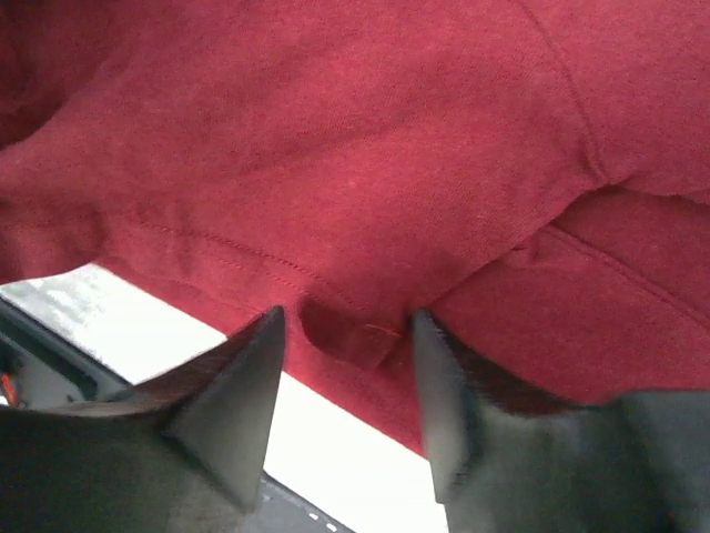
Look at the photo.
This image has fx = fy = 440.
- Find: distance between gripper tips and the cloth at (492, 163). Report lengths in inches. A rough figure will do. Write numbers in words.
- Three inches
